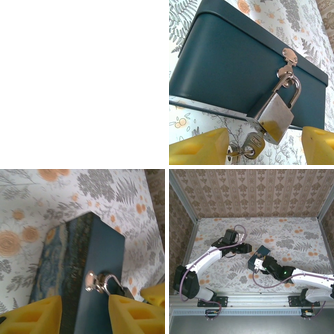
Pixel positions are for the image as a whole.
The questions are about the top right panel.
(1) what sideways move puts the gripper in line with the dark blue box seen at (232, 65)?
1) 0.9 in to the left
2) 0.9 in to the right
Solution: 1)
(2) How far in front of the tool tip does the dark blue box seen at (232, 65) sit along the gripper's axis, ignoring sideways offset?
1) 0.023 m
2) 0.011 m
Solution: 1)
